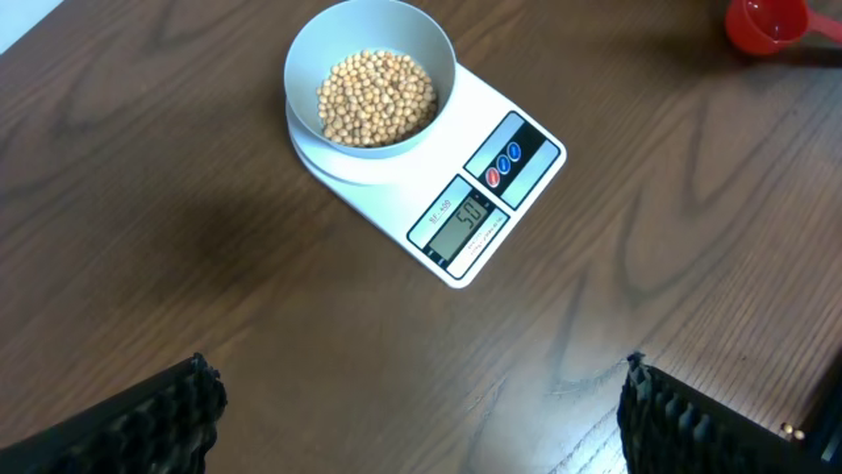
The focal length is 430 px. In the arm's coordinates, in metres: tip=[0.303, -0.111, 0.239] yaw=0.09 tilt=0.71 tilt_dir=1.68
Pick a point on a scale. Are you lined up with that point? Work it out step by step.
Scale: at (445, 195)
Where the gripper would land if lowered straight down: (424, 358)
Offset right in the picture ≈ 0.015 m
Offset up in the picture ≈ 0.126 m
Picture right, in the arm's axes = (cos(yaw), sin(yaw)) = (cos(0.09), sin(0.09)) = (0.996, 0.090)
Picture up, in the arm's axes = (-sin(yaw), cos(yaw)) = (-0.090, 0.996)
Move = offset right * picture right + offset up * picture up = 0.015 * (0.996, 0.090) + 0.126 * (-0.090, 0.996) = (0.004, 0.127) m
Goal = tip + move = (0.303, -0.111) + (0.004, 0.127) = (0.307, 0.016) m
Distance to move = sqrt(0.004^2 + 0.127^2) = 0.127 m
Lined up (within 0.02 m)? 0.127 >= 0.02, so no
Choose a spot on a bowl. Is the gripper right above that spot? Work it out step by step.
Bowl: at (372, 25)
Where the gripper would land if lowered straight down: (424, 358)
Offset right in the picture ≈ -0.042 m
Offset up in the picture ≈ 0.245 m
Picture right, in the arm's axes = (cos(yaw), sin(yaw)) = (cos(0.09), sin(0.09)) = (0.996, 0.090)
Picture up, in the arm's axes = (-sin(yaw), cos(yaw)) = (-0.090, 0.996)
Move = offset right * picture right + offset up * picture up = -0.042 * (0.996, 0.090) + 0.245 * (-0.090, 0.996) = (-0.064, 0.240) m
Goal = tip + move = (0.303, -0.111) + (-0.064, 0.240) = (0.239, 0.129) m
Distance to move = sqrt((-0.064)^2 + 0.240^2) = 0.248 m
Lined up (within 0.02 m)? 0.248 >= 0.02, so no
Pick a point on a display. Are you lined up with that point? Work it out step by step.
Display: at (466, 219)
Where the gripper would land if lowered straight down: (424, 358)
Offset right in the picture ≈ 0.032 m
Offset up in the picture ≈ 0.108 m
Picture right, in the arm's axes = (cos(yaw), sin(yaw)) = (cos(0.09), sin(0.09)) = (0.996, 0.090)
Picture up, in the arm's axes = (-sin(yaw), cos(yaw)) = (-0.090, 0.996)
Move = offset right * picture right + offset up * picture up = 0.032 * (0.996, 0.090) + 0.108 * (-0.090, 0.996) = (0.022, 0.110) m
Goal = tip + move = (0.303, -0.111) + (0.022, 0.110) = (0.325, -0.001) m
Distance to move = sqrt(0.022^2 + 0.110^2) = 0.112 m
Lined up (within 0.02 m)? 0.112 >= 0.02, so no
